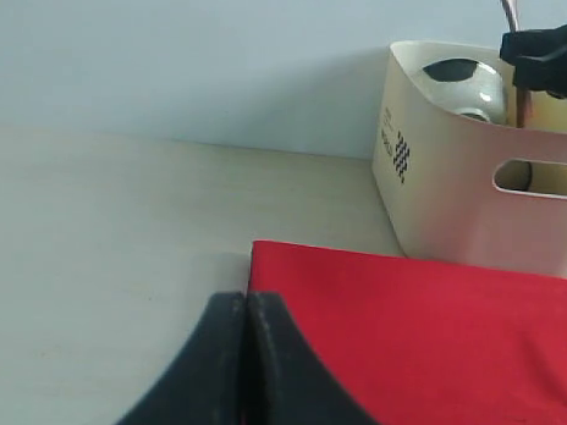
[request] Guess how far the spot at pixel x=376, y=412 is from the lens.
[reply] around 0.373 m
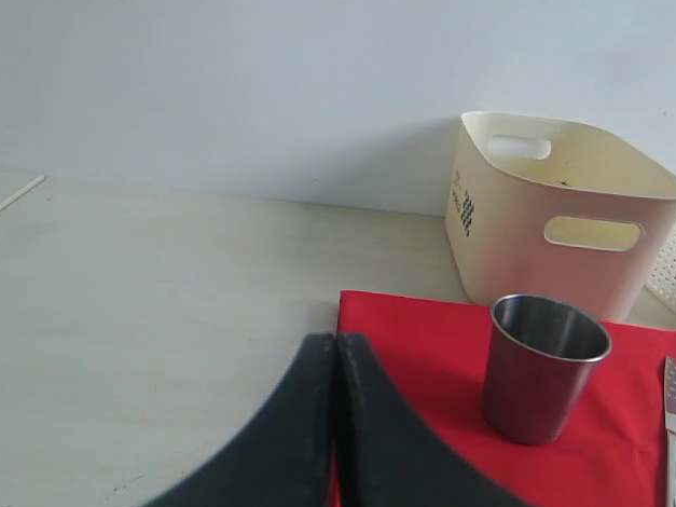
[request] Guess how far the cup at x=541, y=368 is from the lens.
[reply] around 0.330 m
